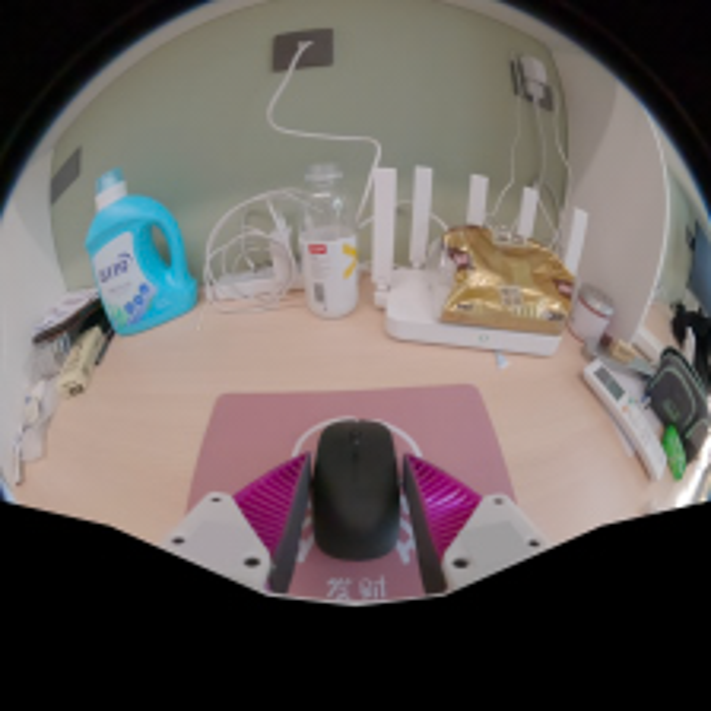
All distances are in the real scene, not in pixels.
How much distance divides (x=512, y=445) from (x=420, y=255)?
0.932 feet

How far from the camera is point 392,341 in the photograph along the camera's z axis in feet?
1.032

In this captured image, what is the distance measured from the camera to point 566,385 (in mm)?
252

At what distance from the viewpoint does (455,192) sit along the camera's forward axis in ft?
1.183

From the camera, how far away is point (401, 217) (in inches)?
15.31

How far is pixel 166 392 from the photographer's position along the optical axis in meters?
0.260

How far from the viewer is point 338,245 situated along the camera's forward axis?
282 mm

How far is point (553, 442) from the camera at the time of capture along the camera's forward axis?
20.2 cm

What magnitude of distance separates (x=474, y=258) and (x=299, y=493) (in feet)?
0.877

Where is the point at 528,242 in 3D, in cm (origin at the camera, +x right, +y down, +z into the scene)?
(18.4, -11.9, 23.6)

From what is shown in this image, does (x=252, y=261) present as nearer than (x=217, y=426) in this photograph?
No

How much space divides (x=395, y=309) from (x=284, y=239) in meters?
0.175

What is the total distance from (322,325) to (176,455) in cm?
22.5

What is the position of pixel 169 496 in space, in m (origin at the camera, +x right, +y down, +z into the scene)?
(-0.158, 0.121, 0.171)

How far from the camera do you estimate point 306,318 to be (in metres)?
0.351

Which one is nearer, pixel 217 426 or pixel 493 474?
pixel 493 474

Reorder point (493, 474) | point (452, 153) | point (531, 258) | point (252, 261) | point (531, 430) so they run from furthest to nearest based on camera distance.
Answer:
point (252, 261) > point (452, 153) > point (531, 258) > point (531, 430) > point (493, 474)

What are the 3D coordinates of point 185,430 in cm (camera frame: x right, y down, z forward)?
(-16.4, 7.3, 22.5)

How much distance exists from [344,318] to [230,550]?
30.6cm

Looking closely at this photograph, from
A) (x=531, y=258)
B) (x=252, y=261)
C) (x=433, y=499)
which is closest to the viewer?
(x=433, y=499)

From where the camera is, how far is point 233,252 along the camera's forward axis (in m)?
0.414

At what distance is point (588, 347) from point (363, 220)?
383 millimetres
